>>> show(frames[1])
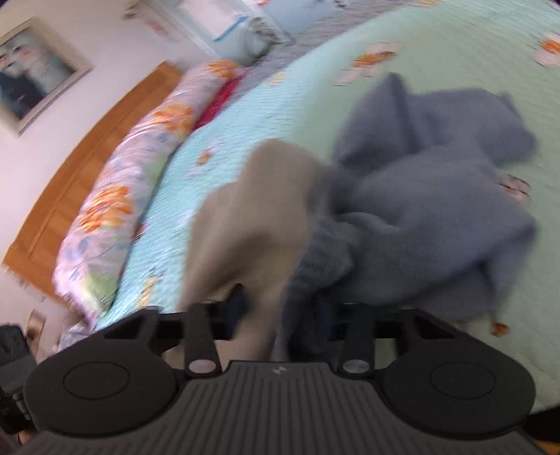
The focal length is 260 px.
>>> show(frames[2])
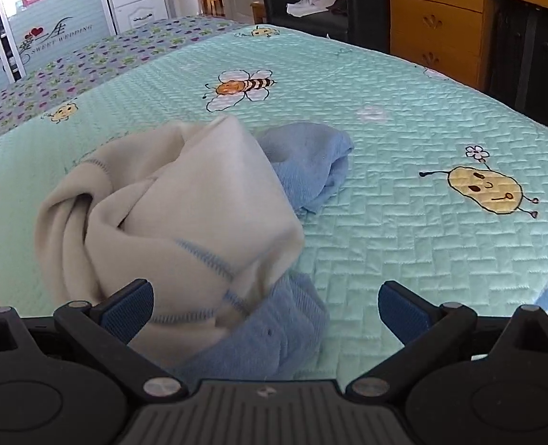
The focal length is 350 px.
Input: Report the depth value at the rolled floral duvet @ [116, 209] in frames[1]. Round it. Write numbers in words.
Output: Seventy-four centimetres.
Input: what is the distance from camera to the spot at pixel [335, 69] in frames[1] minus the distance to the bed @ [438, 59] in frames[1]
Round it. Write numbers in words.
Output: Twenty-three centimetres.
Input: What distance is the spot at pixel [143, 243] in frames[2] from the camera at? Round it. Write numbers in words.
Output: Seventeen centimetres.
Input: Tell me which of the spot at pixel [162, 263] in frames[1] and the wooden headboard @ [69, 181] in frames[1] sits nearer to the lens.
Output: The spot at pixel [162, 263] in frames[1].
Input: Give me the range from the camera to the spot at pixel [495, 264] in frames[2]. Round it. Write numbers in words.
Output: Twenty-six centimetres.
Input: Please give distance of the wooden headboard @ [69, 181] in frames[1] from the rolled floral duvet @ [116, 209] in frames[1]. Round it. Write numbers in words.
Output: Fifty-eight centimetres.
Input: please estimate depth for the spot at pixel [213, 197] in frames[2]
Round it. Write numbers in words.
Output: Twenty centimetres.
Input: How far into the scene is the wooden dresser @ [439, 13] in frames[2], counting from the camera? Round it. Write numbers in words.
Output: Ninety-six centimetres.
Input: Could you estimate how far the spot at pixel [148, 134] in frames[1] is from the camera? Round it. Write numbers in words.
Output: Ninety-four centimetres.
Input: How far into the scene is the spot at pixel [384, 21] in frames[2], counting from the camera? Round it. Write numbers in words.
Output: One hundred sixteen centimetres.
